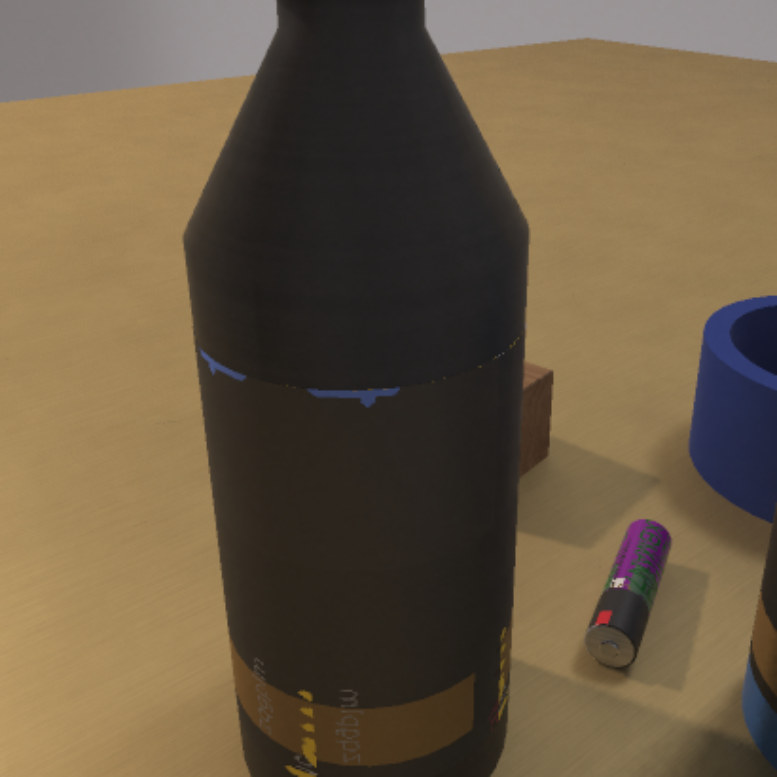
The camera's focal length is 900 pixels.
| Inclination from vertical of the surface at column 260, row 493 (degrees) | 0 |
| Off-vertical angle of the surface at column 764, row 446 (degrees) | 0 |
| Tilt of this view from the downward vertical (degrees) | 61 |
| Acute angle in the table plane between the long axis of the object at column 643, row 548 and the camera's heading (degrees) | 27 |
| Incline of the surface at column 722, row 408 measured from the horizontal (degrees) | 90 |
